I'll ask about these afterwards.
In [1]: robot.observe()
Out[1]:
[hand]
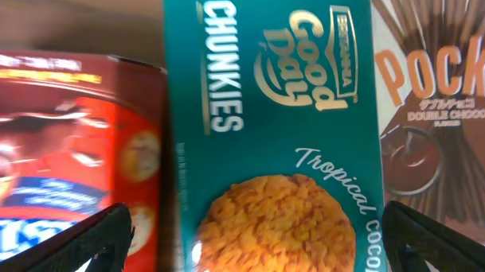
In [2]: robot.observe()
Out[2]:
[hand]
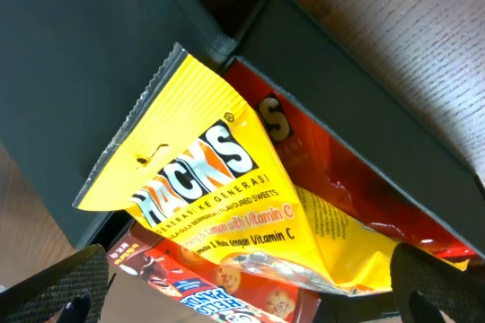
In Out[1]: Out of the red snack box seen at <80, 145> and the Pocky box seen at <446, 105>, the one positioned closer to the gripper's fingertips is the red snack box.
